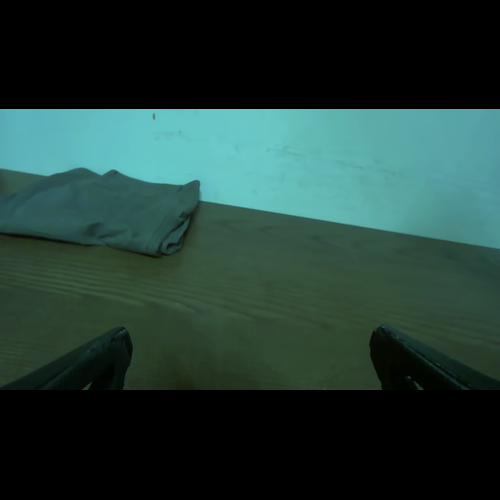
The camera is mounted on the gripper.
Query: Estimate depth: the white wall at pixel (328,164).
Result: approx. 55.5 centimeters
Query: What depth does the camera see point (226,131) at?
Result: approx. 52.3 centimeters
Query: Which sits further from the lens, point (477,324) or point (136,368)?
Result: point (477,324)
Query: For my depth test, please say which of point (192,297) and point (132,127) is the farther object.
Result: point (132,127)
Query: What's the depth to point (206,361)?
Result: approx. 26.4 centimeters
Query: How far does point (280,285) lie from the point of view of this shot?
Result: approx. 39.0 centimeters
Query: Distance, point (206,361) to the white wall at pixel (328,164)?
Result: approx. 47.5 centimeters
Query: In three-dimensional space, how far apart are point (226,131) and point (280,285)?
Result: approx. 34.0 centimeters
